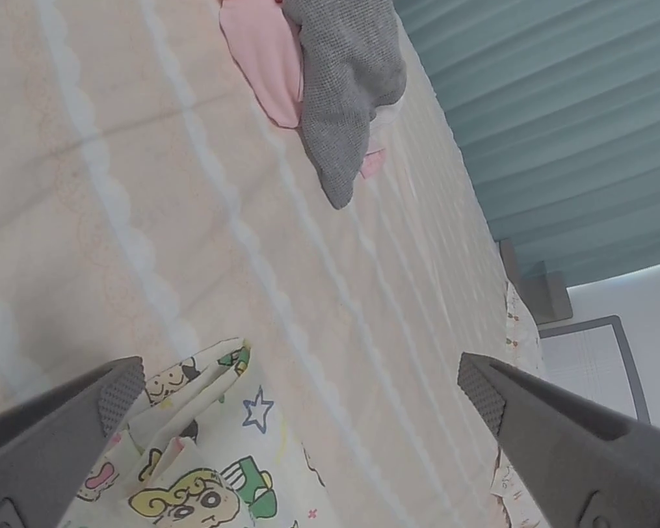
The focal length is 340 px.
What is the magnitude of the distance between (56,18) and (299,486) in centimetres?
32.3

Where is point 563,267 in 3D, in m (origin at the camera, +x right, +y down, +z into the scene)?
(1.215, 0.061, 1.595)

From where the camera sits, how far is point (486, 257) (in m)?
1.06

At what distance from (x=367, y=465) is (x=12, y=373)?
29.2 centimetres

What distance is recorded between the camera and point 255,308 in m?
0.22

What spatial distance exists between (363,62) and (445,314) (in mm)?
425

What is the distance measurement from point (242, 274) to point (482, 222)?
1124mm

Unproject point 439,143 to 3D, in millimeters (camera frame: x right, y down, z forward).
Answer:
(302, -318, 859)

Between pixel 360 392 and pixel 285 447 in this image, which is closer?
pixel 285 447

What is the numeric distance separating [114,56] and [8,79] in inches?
2.70

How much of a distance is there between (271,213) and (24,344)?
0.18 m

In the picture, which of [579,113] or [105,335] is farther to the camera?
[579,113]

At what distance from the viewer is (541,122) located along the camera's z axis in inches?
48.38

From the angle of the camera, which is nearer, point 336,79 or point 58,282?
point 58,282

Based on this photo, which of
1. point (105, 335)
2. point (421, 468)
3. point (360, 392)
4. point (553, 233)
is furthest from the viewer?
point (553, 233)

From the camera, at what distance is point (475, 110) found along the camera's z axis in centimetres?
130.1

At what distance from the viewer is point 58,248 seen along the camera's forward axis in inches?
4.93

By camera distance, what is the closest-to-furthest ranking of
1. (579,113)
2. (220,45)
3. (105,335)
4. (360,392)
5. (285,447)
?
(105,335) < (285,447) < (220,45) < (360,392) < (579,113)

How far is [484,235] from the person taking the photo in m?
1.13

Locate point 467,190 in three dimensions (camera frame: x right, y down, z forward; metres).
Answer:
(0.456, -0.230, 1.060)

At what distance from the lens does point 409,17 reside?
1.16 meters

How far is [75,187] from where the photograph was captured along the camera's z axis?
0.13 metres

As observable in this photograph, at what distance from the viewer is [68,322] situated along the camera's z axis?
12.6 cm
